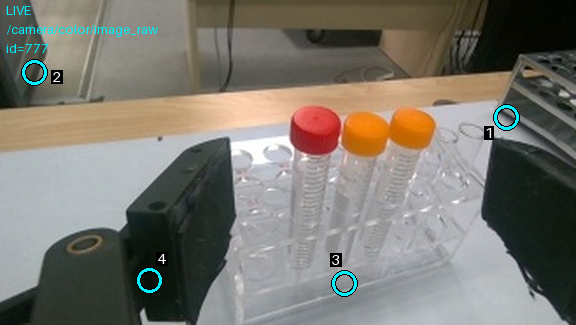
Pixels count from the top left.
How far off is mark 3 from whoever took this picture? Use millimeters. Estimated at 237 millimetres.
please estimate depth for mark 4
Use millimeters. Its depth is about 72 millimetres.
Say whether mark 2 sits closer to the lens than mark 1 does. No
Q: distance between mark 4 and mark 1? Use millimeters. Roughly 458 millimetres.
